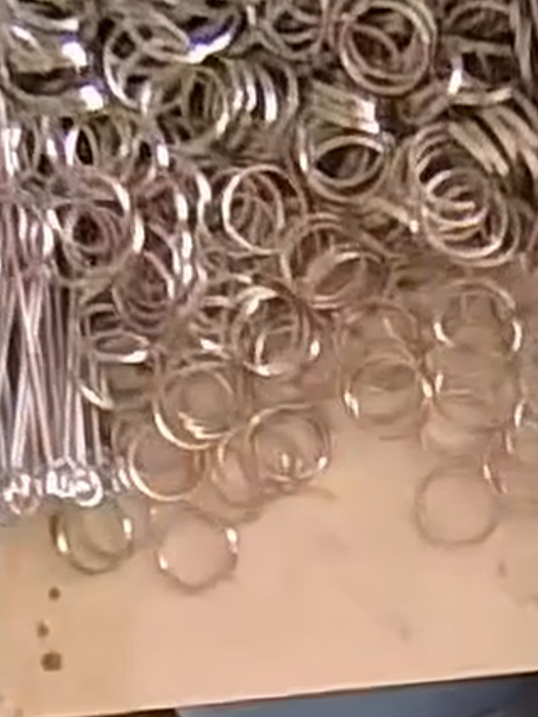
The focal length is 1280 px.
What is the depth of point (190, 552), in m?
0.381
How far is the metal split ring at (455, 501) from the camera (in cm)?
37.3
